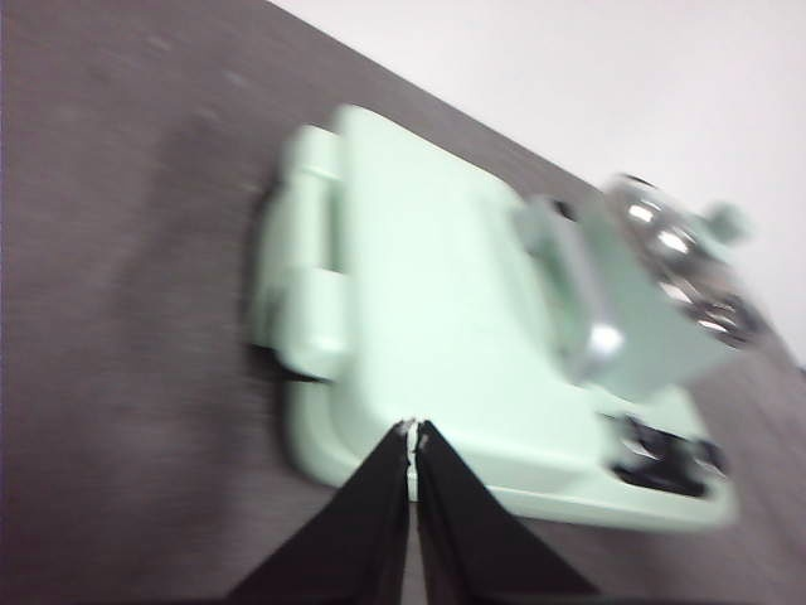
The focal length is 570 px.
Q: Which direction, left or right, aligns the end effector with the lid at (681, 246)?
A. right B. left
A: A
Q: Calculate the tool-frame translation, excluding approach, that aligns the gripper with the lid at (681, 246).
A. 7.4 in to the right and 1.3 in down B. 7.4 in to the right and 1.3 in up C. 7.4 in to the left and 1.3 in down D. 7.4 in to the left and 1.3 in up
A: A
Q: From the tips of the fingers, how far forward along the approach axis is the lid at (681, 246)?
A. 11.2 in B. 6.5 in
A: A
